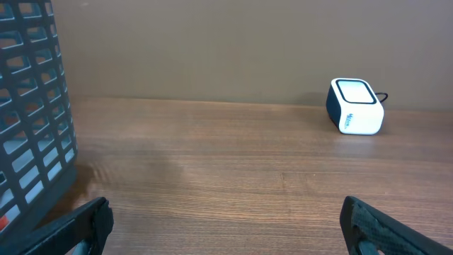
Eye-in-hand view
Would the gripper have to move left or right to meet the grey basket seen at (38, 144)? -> left
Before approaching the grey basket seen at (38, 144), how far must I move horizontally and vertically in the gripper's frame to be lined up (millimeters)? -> left 222 / down 63
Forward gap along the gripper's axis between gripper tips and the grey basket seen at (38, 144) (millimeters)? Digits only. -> 160
